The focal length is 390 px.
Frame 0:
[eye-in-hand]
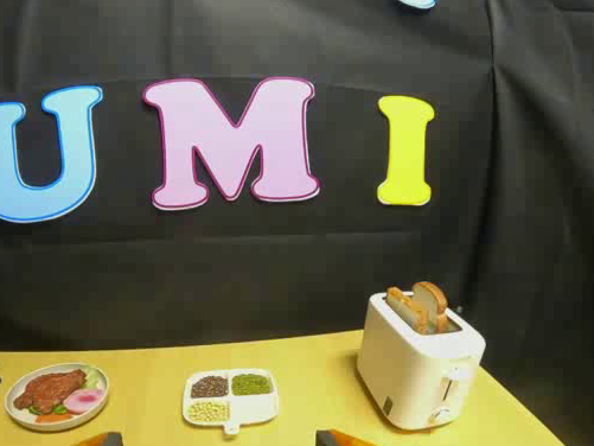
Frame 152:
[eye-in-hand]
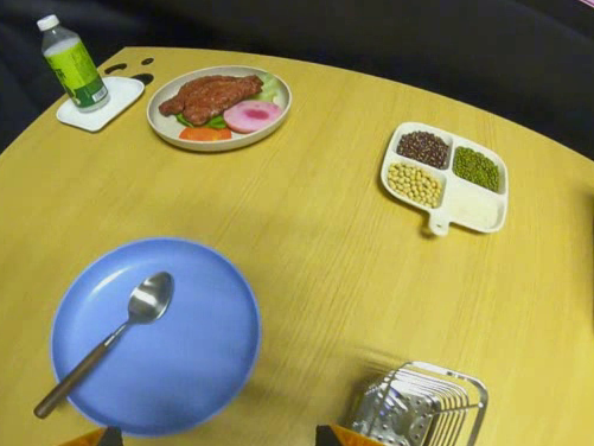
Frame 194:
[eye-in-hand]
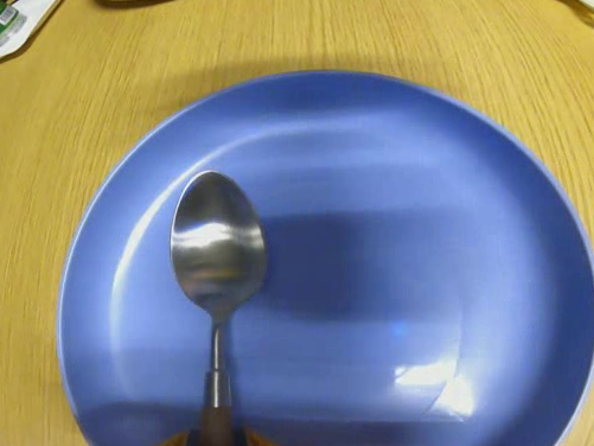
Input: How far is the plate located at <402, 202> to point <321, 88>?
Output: 60mm
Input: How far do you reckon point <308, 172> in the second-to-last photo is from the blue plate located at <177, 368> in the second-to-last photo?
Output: 287mm
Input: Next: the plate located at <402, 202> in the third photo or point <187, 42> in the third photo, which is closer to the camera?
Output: the plate located at <402, 202> in the third photo
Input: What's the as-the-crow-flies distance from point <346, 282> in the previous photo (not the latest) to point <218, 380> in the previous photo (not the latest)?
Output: 158mm
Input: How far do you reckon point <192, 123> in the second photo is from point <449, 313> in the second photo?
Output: 403mm
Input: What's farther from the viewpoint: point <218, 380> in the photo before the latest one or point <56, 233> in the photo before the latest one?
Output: point <56, 233> in the photo before the latest one
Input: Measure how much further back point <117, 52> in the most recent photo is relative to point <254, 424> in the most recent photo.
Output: 100mm
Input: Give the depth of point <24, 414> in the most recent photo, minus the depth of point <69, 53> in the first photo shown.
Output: -474mm
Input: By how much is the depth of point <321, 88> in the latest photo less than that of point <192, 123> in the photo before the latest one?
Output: 344mm
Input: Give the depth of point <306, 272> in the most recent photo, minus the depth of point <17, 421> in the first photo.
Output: -296mm
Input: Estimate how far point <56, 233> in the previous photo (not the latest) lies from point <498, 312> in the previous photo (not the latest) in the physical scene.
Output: 502mm
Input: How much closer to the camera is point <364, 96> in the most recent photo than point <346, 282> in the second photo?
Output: 218mm
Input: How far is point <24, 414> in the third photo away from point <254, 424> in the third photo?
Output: 141mm
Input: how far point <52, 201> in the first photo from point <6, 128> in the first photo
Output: 212mm
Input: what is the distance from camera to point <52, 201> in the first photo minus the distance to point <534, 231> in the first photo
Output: -220mm
